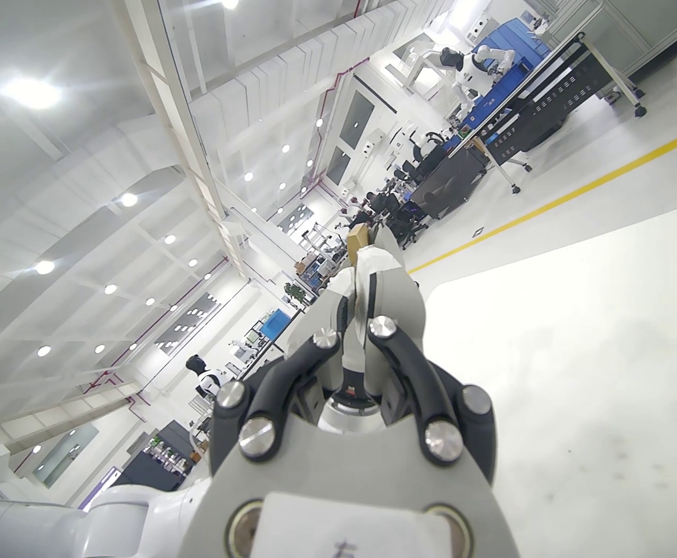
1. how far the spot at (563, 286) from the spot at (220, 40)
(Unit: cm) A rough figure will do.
461
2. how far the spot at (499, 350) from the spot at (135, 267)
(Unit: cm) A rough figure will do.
639
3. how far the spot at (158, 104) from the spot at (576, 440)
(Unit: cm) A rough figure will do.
422
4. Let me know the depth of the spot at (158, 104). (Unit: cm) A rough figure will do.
291
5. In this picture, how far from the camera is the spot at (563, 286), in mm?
357
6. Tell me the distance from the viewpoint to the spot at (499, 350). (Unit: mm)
387
